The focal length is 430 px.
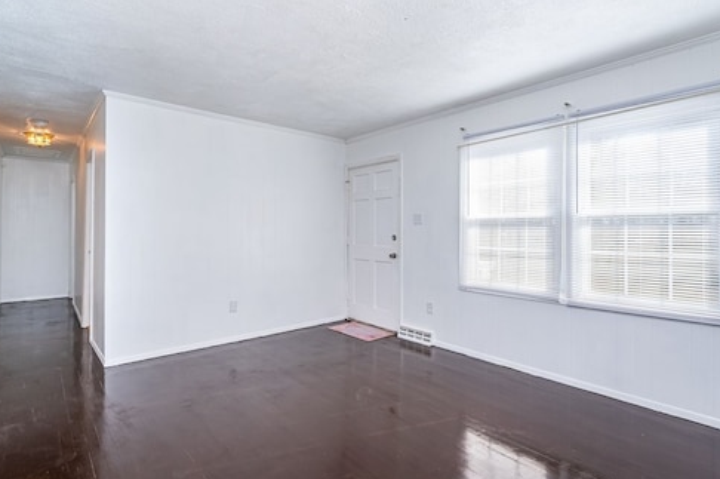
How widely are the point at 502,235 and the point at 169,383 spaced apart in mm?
3098

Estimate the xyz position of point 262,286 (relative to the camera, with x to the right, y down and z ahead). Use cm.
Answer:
(-111, 54, 494)

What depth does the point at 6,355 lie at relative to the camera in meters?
4.21

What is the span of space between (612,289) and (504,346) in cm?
108

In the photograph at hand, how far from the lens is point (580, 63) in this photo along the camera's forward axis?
3.13 m

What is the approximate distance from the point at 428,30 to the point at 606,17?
3.29ft

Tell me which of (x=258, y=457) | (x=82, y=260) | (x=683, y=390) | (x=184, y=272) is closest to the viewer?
(x=258, y=457)

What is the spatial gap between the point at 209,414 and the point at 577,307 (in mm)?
2824

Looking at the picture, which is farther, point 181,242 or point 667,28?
point 181,242

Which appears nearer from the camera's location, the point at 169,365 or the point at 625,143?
the point at 625,143

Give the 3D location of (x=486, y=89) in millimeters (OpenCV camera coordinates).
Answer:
(1101, -1304, 3730)

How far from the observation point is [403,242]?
16.2ft

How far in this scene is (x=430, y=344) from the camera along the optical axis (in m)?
4.58

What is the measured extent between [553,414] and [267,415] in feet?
6.24

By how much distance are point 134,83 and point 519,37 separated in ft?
9.92

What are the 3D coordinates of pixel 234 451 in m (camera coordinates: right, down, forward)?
(-0.70, 1.18, 2.43)

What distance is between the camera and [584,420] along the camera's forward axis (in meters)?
2.83

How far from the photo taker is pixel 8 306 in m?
6.77

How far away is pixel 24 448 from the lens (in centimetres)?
243

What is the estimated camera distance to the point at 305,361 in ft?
13.3

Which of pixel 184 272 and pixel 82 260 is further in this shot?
pixel 82 260

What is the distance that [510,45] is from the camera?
282 cm

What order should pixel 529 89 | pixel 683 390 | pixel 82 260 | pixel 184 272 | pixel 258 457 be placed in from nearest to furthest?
pixel 258 457 → pixel 683 390 → pixel 529 89 → pixel 184 272 → pixel 82 260
